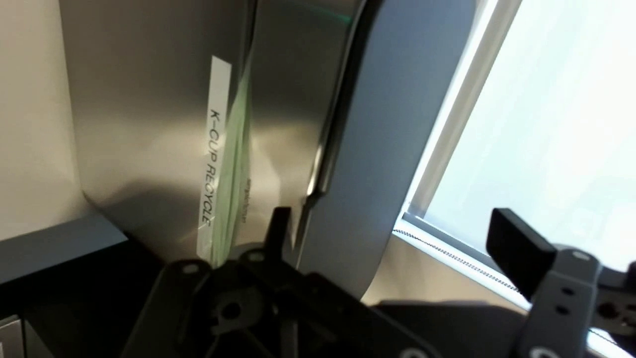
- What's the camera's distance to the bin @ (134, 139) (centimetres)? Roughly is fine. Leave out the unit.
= 23
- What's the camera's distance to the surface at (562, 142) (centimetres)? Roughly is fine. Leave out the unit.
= 66
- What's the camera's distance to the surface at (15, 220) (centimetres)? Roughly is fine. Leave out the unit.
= 27
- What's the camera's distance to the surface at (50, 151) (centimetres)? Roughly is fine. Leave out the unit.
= 27
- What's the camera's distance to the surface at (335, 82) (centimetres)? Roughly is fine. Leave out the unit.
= 13
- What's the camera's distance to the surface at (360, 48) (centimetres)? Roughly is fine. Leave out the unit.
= 13
